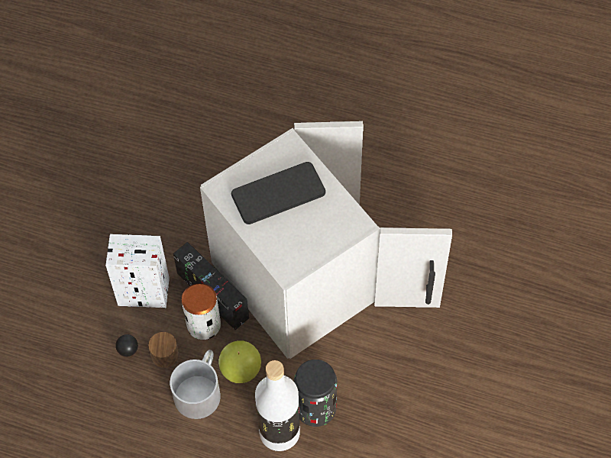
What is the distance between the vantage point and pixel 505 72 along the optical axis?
2.95 metres

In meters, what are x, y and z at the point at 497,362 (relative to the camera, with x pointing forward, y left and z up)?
(2.625, -0.368, -0.257)

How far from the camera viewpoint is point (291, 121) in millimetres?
2895

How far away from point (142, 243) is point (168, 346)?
0.20 metres

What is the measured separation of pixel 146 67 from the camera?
2.97 m

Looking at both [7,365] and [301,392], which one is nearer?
[301,392]

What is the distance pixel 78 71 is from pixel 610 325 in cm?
124.4

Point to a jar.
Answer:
[316,392]

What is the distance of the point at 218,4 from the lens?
3.05 meters

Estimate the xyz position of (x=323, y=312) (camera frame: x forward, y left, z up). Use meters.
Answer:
(2.561, -0.034, -0.156)

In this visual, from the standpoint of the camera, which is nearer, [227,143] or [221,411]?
[221,411]

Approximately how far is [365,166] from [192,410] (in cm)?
64.8

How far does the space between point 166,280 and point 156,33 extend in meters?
0.63

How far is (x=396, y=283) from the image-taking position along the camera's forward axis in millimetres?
2593

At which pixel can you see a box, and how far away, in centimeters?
(137, 270), 255.1 centimeters

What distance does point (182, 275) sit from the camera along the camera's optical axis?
270.6 cm

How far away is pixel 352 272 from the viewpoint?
250.1 cm

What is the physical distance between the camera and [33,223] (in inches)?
109.62
